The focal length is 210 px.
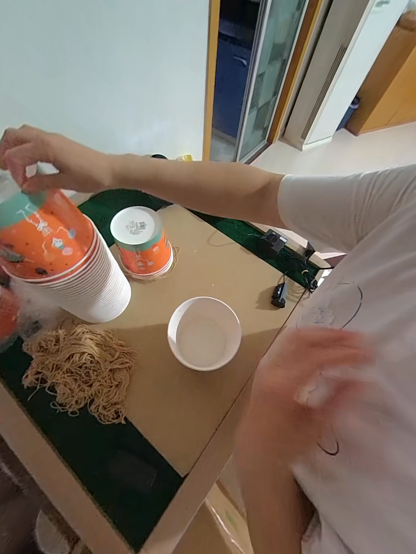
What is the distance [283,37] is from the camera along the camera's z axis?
151.1 cm

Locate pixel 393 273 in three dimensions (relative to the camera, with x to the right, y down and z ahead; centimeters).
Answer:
(19.4, -0.4, 21.8)

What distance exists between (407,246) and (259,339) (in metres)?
0.450

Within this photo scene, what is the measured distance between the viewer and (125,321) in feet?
2.722

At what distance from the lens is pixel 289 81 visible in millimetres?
1980

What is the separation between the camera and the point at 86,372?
0.506 m

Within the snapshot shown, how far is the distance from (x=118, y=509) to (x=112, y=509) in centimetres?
1.2

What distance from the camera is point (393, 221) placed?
0.722ft

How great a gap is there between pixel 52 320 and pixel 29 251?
0.354 meters

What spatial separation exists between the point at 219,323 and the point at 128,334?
0.827 feet

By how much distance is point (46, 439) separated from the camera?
0.457 m

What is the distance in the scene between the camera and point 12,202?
261 mm

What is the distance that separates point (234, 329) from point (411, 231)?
1.475ft

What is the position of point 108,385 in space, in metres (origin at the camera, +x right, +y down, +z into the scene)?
(-0.234, 0.255, 0.492)

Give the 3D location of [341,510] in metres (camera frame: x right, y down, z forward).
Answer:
(0.112, 0.196, 0.175)

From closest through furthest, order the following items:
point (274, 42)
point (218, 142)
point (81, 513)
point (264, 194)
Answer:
point (264, 194), point (81, 513), point (274, 42), point (218, 142)

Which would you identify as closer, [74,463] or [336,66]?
[74,463]

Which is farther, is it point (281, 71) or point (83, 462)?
point (281, 71)

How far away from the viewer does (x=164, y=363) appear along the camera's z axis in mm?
567

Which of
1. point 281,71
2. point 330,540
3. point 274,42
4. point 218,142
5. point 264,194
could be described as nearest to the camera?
point 330,540

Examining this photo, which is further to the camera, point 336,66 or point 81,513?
point 336,66

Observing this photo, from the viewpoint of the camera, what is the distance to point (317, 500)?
19.7 cm

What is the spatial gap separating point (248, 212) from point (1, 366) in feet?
2.653
